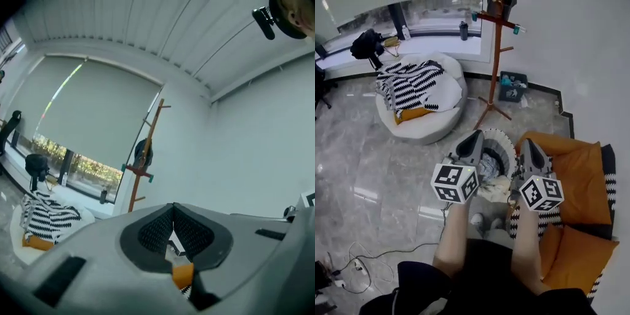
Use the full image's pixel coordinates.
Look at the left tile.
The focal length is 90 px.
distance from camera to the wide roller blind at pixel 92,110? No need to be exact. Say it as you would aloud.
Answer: One hundred six centimetres
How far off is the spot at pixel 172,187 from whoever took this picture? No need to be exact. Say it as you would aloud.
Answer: One hundred twenty centimetres
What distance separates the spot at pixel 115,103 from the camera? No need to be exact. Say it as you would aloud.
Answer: One hundred fifteen centimetres
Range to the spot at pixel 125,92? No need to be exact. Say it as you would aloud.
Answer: One hundred nineteen centimetres
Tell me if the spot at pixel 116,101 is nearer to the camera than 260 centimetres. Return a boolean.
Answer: True
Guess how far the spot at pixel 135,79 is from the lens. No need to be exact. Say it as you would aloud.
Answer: One hundred twenty-four centimetres
